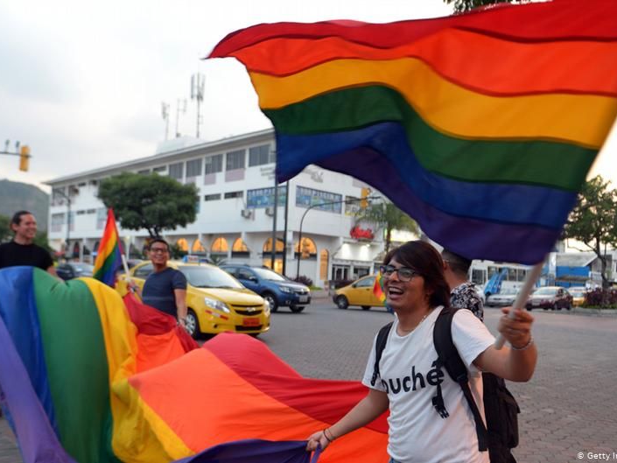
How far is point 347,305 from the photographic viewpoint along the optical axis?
81.6ft

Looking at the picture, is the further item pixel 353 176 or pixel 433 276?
pixel 353 176

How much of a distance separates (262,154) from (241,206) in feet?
16.2

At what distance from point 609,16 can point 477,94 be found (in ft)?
1.51

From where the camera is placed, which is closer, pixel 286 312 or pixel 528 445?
pixel 528 445

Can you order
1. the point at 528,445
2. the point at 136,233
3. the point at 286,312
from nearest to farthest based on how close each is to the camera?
1. the point at 528,445
2. the point at 286,312
3. the point at 136,233

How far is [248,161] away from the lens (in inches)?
1834

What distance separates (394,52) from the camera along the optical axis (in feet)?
8.01

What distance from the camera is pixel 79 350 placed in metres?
4.13

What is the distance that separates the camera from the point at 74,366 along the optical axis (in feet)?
13.3

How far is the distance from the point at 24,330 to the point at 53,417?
2.64 feet

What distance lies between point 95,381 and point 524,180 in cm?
338

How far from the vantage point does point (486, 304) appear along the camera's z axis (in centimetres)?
3437

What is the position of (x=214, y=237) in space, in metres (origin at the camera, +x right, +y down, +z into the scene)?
(-8.47, 0.55, 50.45)

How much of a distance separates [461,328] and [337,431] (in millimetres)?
839

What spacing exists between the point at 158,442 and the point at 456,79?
2791 mm

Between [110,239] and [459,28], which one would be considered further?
[110,239]

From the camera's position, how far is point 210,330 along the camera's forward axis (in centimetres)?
1140

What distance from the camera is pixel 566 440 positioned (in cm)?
575

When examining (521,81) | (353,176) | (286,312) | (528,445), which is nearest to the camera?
(521,81)

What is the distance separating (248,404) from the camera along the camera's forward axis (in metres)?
3.46

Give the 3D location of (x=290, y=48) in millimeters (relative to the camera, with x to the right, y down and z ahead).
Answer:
(-94, -921, 2833)

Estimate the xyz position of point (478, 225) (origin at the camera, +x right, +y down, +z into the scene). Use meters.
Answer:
(0.60, -0.02, 2.04)
